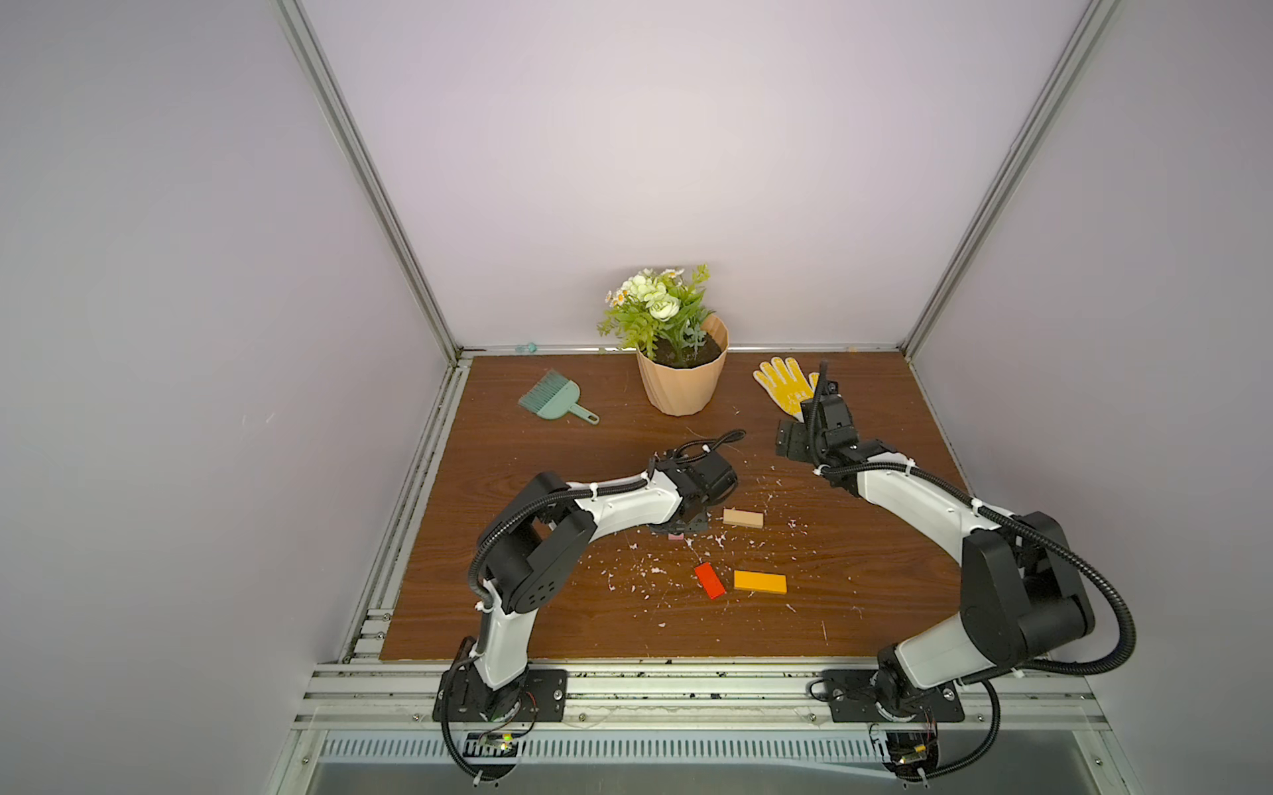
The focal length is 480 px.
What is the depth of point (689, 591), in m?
0.855
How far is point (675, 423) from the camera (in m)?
1.092
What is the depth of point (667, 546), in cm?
90.7
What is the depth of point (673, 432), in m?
1.080
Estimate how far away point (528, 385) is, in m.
1.156
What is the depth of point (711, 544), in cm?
90.8
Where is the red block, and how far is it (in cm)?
(709, 579), 86.1 cm
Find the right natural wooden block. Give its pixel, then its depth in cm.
(747, 518), 93.2 cm
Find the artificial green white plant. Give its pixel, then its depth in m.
(669, 320), 0.876 m
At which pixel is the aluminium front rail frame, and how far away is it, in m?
(605, 698), 0.766 m
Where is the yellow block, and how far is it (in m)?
(756, 580), 0.857 m
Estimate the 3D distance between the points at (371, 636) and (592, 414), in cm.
58.0
